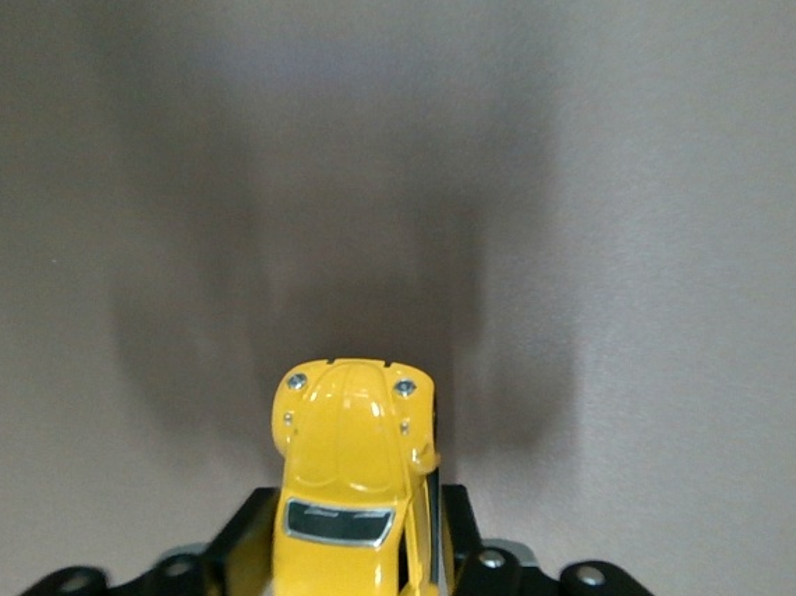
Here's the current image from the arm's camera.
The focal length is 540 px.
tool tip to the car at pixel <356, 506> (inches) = 1.5
